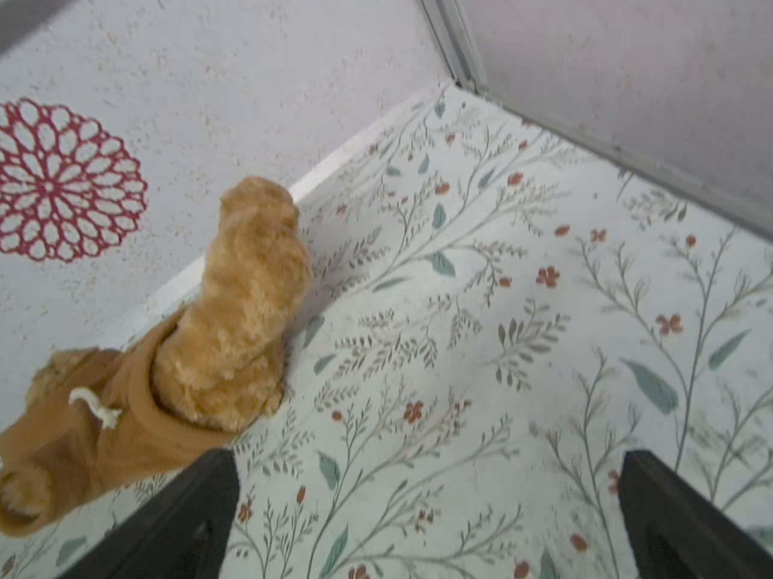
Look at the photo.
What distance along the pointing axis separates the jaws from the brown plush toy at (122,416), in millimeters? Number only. 126
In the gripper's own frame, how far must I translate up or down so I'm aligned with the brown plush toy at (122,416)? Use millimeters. 125 down
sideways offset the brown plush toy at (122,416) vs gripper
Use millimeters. 204 to the left
